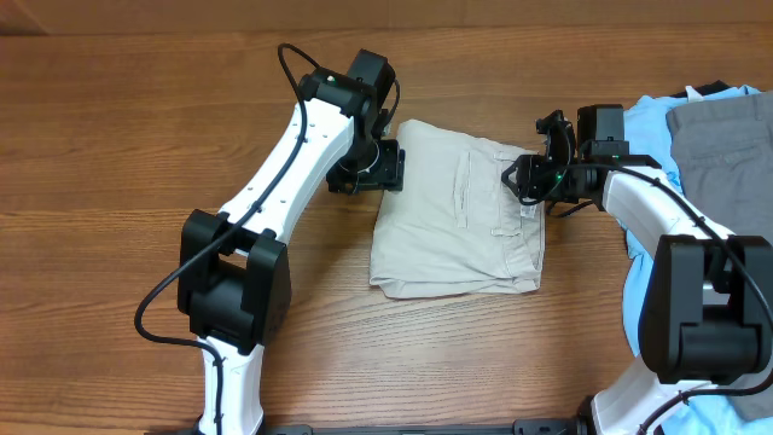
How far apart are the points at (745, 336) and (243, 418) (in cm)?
52.2
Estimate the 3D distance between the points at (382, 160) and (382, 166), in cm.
1.0
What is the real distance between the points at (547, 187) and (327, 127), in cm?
39.9
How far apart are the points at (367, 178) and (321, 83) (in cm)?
18.9
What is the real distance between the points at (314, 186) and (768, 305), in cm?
42.9
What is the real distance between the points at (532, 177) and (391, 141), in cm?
22.1
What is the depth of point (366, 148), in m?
0.707
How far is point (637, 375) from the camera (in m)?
0.584
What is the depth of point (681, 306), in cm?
47.7
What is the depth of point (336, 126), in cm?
57.3
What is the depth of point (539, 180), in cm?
83.3
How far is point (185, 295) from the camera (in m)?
0.517
